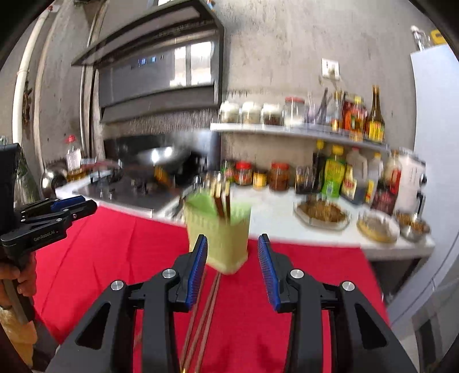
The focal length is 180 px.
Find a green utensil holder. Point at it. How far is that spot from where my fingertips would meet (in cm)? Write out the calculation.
Where the fingertips would meet: pixel (233, 245), depth ≈ 12.9 cm
Green utensil holder: pixel (219, 232), depth ≈ 34.0 cm
Forward = object depth - fingertip depth = 34.0 - 12.9 = 21.1 cm
Right of the fingertips ≈ -2.4 cm
Down from the fingertips ≈ 3.5 cm
Total distance = √(forward² + right² + down²) = √(21.1² + (-2.4)² + 3.5²) = 21.5 cm
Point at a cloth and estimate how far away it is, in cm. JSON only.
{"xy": [243, 320], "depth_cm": 25.8}
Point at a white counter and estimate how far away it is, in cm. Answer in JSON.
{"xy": [275, 218], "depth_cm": 59.3}
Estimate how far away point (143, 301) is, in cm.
6.1
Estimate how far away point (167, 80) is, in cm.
72.0
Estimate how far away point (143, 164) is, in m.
0.849
